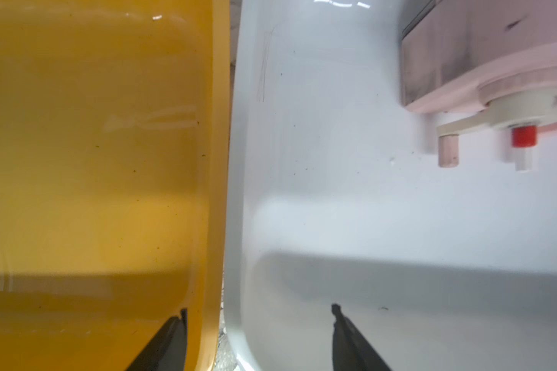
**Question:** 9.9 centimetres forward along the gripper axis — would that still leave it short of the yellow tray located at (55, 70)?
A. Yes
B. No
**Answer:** A

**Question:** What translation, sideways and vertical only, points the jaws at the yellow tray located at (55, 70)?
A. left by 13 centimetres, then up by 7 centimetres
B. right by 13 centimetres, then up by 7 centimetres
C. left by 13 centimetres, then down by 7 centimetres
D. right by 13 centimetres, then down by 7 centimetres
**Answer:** A

